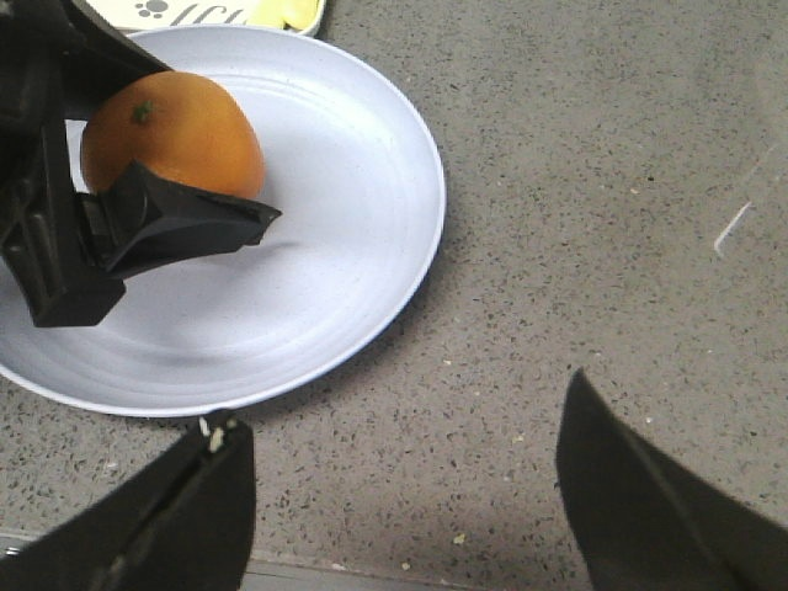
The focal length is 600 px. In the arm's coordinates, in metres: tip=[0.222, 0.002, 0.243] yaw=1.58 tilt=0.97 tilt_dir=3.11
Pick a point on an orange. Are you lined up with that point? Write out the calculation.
Orange: at (185, 123)
Going straight down, the gripper lands at: (389, 572)
Gap right in the picture ≈ -0.083 m
Gap up in the picture ≈ 0.153 m
Picture right, in the arm's axes = (cos(yaw), sin(yaw)) = (cos(1.58), sin(1.58)) = (-0.009, 1.000)
Picture up, in the arm's axes = (-sin(yaw), cos(yaw)) = (-1.000, -0.009)
Move = gap right × picture right + gap up × picture up = -0.083 × (-0.009, 1.000) + 0.153 × (-1.000, -0.009) = (-0.152, -0.084) m
New position = tip + move = (0.222, 0.002) + (-0.152, -0.084) = (0.070, -0.082) m
Length of the move = √((-0.152)² + (-0.084)²) = 0.174 m
Lined up (within 0.02 m)? 0.174 ≥ 0.02, so no
